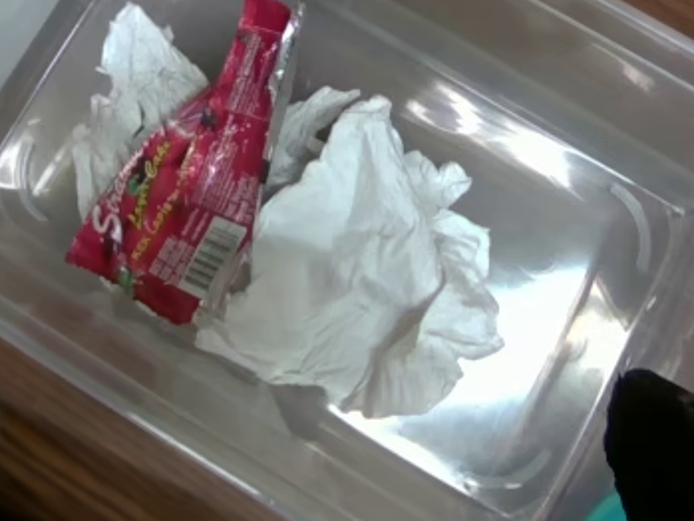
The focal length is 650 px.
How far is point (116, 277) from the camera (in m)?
0.263
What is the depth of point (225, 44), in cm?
31.0
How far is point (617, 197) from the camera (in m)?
0.300
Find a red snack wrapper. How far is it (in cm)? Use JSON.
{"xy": [166, 233], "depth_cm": 26.4}
